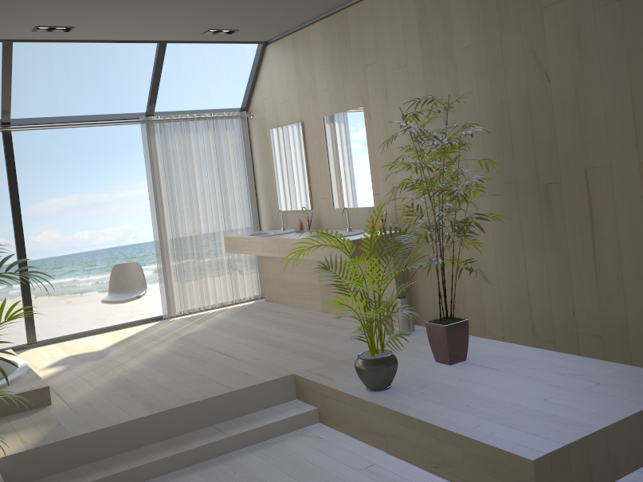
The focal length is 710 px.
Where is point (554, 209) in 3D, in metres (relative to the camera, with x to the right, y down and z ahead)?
(1.47, -0.20, 4.42)

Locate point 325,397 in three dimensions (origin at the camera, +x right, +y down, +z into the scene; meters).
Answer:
(0.03, 0.97, 4.49)

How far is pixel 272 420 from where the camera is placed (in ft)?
14.7

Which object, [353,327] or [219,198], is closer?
[353,327]

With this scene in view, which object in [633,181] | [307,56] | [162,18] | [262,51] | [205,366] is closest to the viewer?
[633,181]

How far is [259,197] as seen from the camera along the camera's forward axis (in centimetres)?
790

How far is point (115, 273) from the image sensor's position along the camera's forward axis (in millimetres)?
6900

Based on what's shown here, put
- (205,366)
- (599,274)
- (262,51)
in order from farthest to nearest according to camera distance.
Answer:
(262,51), (205,366), (599,274)

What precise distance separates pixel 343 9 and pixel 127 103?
12047mm

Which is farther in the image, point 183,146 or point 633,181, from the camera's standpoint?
point 183,146

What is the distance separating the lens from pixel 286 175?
7.25m

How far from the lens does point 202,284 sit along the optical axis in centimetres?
757

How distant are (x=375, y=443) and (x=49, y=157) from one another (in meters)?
14.3

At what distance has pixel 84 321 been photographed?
1690 cm

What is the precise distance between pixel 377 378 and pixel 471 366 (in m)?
0.70

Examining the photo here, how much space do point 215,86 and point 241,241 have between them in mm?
11161

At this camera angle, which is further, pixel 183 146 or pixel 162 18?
pixel 183 146

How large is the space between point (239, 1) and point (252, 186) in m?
2.64

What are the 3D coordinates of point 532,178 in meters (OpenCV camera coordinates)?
(1.37, -0.41, 4.53)

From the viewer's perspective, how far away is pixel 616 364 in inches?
165

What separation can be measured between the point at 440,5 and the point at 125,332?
428 cm

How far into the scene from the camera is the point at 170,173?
7303 millimetres

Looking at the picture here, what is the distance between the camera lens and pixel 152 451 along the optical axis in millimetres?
4200
